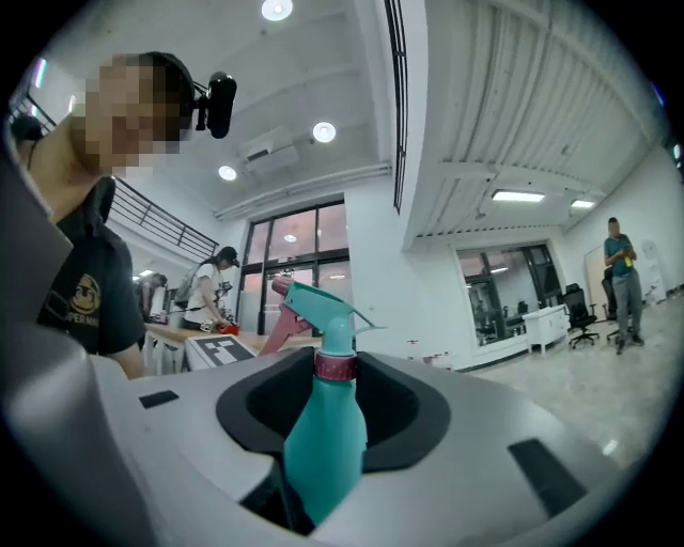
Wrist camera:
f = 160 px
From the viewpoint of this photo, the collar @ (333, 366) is 0.098 m away.
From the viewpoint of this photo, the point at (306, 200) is 4.053 m away.
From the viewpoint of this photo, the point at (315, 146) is 3.164 m away.
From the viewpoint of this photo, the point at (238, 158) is 3.087 m away.
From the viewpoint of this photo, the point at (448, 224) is 2.739 m away.
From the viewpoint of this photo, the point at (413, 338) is 2.630 m away.
